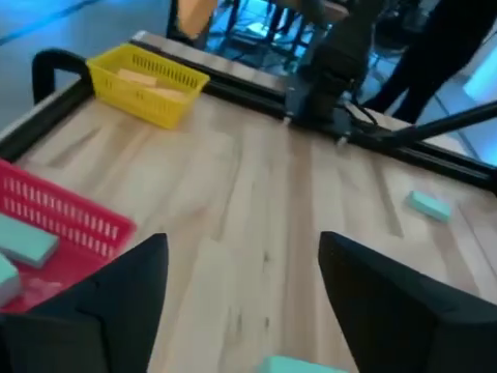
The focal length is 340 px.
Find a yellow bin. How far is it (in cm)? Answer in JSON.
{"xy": [127, 94], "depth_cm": 47.9}
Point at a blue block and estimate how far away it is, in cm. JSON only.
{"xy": [424, 203], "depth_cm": 50.9}
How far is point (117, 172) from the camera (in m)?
0.407
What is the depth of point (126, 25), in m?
2.844
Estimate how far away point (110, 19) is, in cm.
284.0
